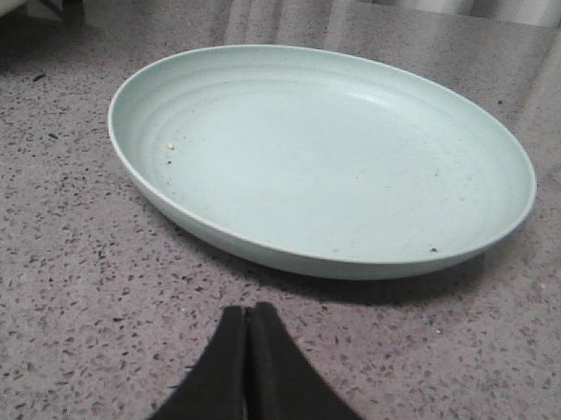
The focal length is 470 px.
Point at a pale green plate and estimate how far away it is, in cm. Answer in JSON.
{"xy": [319, 154], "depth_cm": 25.9}
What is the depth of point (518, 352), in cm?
17.1
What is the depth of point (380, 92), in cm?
30.3
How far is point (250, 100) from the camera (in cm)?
29.8
